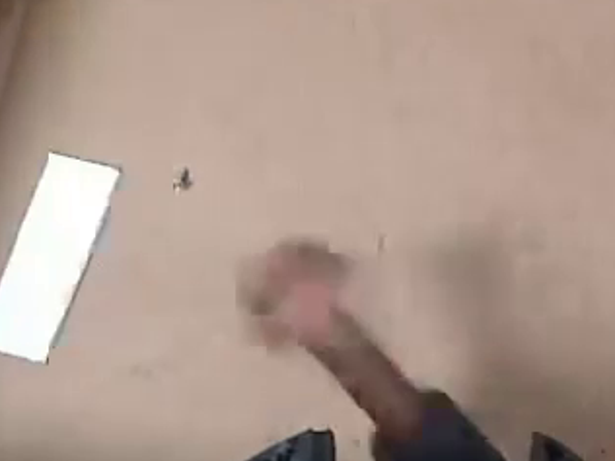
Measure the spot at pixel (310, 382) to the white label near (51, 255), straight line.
about 70 mm
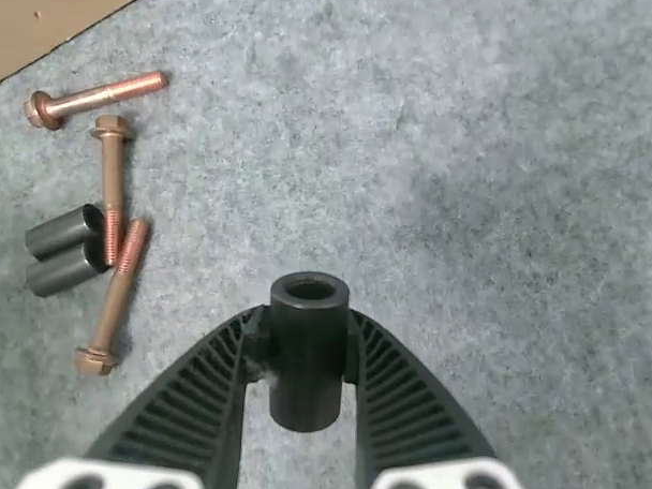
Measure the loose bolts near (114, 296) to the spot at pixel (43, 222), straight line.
about 67 mm
